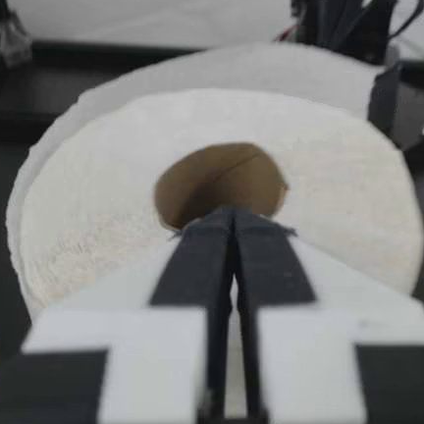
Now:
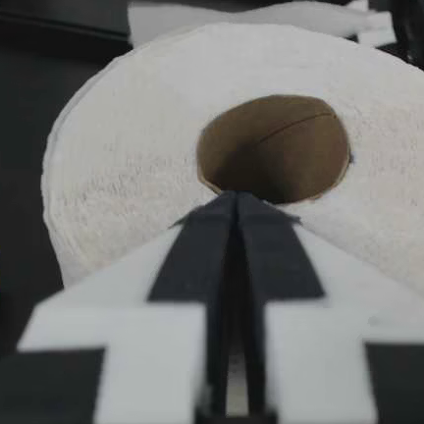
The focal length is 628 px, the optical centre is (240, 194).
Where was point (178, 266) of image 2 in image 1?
on the gripper
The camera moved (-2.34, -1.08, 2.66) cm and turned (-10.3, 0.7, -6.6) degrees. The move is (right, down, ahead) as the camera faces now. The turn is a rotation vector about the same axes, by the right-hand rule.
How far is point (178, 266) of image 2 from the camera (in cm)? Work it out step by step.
Match in image 1: it moves with the camera, so can't triangulate
Depth ≈ 7.6 cm
